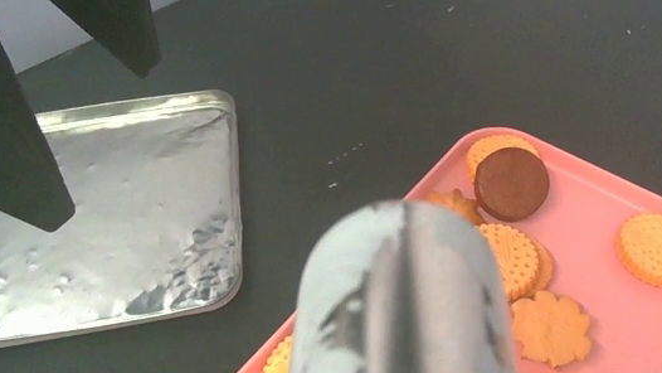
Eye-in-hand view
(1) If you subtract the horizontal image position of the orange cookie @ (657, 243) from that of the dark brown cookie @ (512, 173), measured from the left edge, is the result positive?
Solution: no
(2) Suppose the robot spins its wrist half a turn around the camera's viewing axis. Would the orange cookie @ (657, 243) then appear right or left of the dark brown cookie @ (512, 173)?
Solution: left
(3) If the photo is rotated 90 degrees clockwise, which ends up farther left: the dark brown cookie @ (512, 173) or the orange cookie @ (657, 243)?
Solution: the orange cookie
